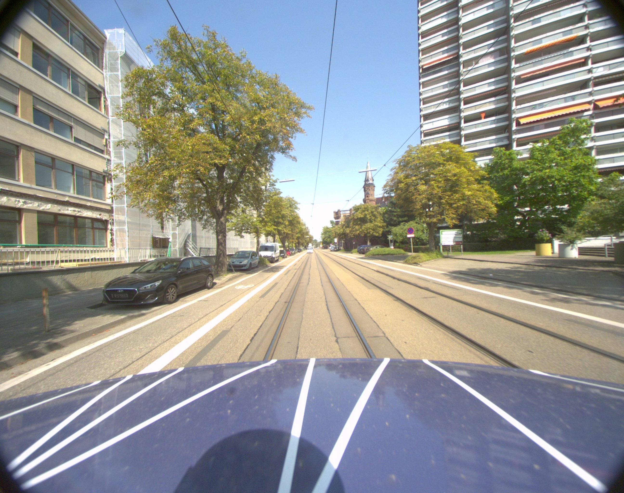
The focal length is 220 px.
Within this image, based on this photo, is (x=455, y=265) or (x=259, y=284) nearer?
(x=259, y=284)

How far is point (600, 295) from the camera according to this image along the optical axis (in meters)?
6.48

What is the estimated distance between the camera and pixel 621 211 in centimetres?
967

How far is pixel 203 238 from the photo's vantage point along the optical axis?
3407cm

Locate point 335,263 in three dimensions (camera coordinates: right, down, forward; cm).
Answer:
(214, 136, 2106)

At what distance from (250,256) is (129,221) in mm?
15027

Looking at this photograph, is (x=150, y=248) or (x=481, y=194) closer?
(x=481, y=194)

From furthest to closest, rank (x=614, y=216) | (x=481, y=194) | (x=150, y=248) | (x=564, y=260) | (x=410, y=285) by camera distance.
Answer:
(x=150, y=248)
(x=481, y=194)
(x=564, y=260)
(x=614, y=216)
(x=410, y=285)

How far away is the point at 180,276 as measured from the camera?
303 inches

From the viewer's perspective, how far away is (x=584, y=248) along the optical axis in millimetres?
18196

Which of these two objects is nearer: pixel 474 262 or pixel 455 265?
pixel 455 265

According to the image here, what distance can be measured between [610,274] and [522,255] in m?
12.6

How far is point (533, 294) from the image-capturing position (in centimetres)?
700

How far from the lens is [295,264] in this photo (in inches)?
840

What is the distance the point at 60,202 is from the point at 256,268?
15.1 m

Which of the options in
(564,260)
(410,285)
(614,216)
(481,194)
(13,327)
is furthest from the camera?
(481,194)

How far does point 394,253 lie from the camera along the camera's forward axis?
98.6 ft

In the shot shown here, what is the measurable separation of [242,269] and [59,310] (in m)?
10.1

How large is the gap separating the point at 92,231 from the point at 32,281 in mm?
17235

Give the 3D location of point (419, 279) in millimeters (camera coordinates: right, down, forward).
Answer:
(5007, 1425, 10324)

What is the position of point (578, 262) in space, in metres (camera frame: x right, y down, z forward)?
(15.58, 0.78, 12.86)

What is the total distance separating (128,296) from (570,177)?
106 ft

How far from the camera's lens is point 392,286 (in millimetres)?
8690
